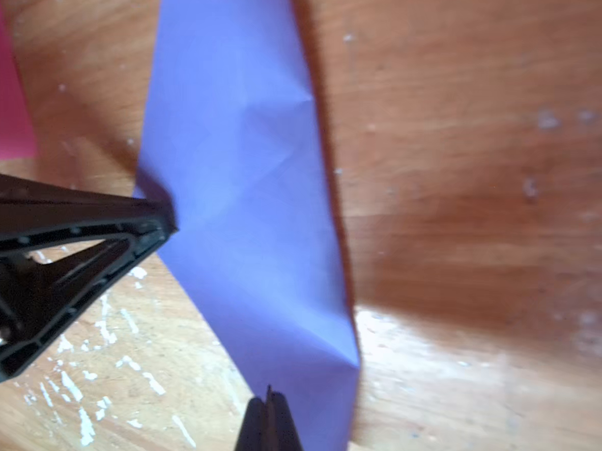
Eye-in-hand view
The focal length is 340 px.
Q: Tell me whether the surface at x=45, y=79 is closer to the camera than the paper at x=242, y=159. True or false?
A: false
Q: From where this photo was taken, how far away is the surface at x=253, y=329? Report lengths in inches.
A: 5.4
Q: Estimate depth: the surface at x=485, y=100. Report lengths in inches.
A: 3.4
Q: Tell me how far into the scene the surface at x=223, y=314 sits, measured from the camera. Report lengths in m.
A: 0.143
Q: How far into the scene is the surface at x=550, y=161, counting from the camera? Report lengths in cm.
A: 8.5
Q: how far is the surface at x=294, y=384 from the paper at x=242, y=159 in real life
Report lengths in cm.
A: 8.3
